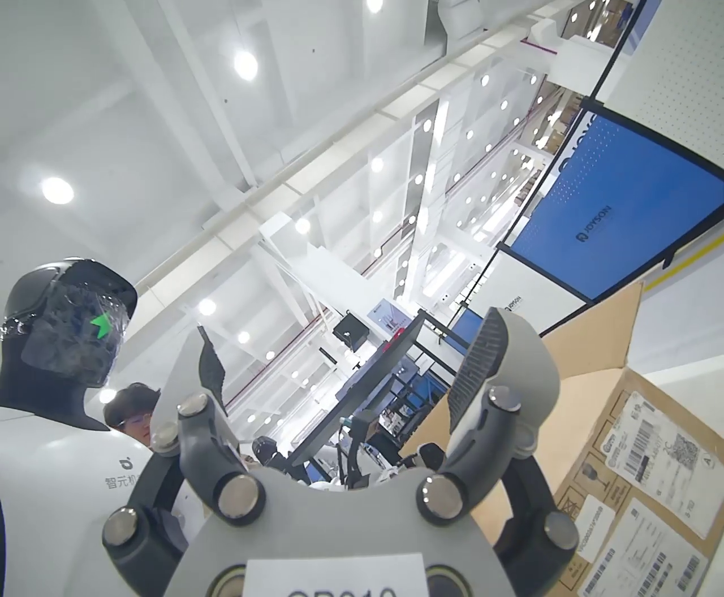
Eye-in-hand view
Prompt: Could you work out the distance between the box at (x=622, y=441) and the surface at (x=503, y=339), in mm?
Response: 285 millimeters

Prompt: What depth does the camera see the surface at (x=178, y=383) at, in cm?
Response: 8.8 centimeters

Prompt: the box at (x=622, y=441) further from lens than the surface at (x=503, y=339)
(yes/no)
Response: Yes

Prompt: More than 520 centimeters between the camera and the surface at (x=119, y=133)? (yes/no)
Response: No

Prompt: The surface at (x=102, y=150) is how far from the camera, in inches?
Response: 104.5 inches

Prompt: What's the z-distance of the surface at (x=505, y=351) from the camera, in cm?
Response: 8.1 centimeters

